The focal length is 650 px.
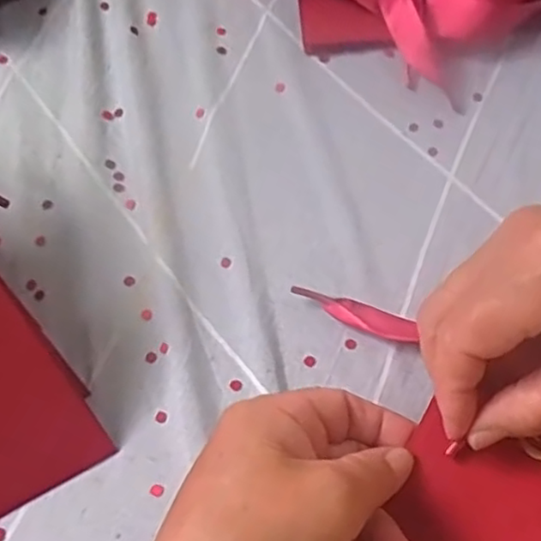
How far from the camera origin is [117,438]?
0.964 ft

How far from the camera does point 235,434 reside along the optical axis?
0.702ft

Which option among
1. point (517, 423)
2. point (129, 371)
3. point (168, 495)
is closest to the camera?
point (517, 423)

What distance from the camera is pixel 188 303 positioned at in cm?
32.1

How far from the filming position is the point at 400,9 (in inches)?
14.63

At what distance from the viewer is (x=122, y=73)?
0.406 meters

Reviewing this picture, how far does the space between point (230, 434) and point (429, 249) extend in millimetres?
151

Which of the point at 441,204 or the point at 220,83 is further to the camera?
the point at 220,83

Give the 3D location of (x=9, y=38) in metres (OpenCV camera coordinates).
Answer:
(-0.147, -0.130, 0.436)

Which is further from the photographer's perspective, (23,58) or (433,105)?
(23,58)

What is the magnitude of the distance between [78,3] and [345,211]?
21.6 centimetres

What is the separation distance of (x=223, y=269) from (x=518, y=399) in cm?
16.0

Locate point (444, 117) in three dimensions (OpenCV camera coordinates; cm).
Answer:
(9.4, -8.0, 35.6)

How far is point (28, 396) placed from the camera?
285 millimetres

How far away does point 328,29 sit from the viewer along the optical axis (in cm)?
39.1

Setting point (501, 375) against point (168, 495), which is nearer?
point (501, 375)

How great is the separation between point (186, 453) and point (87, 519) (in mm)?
50

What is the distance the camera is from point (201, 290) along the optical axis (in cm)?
32.3

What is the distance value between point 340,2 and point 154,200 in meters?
0.154

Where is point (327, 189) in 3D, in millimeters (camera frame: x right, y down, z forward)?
(31, -40, 343)

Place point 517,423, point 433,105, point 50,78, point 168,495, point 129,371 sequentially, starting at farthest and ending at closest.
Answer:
1. point 50,78
2. point 433,105
3. point 129,371
4. point 168,495
5. point 517,423

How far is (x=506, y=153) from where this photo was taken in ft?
1.121

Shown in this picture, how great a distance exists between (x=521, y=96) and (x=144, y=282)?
21.9 centimetres
